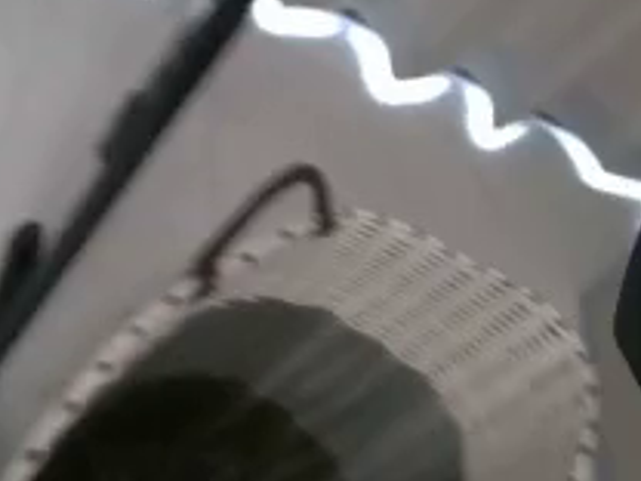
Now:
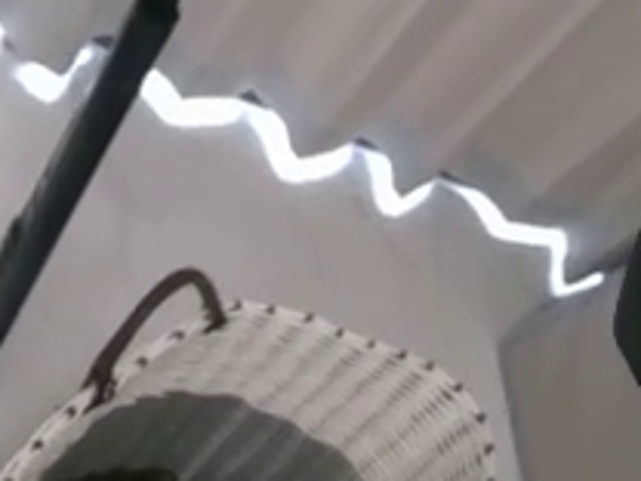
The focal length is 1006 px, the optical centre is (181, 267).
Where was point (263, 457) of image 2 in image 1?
[346, 378]
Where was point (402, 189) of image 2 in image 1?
[498, 125]
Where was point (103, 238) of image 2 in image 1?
[189, 143]
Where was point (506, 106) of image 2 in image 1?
[624, 45]
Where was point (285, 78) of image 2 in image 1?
out of view
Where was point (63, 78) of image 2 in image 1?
out of view
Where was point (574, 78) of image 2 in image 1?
out of view
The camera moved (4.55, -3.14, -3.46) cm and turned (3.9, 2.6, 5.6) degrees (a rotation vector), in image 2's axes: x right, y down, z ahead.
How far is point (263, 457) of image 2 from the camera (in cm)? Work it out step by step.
Match in image 1: (346, 378)
Lens distortion: small
With the camera's turn undone = (346, 378) rotated by (-3.9, -2.6, -5.6) degrees = (314, 432)
Parallax in x = 314 - 263 = 51 px
Pixels from centre = 314 - 181 = 133 px
Depth = (focal length * move right - pixels from centre * move ahead) / parallax = (1006 * 4.55 - 133 * (-3.46)) / 51 = (4577.3 - (-460.18)) / 51 = 5037.48 / 51 = 98.8 cm
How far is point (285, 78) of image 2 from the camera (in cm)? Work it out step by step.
Match in image 1: out of view, so can't triangulate
Estimated depth ≈ 144.8 cm
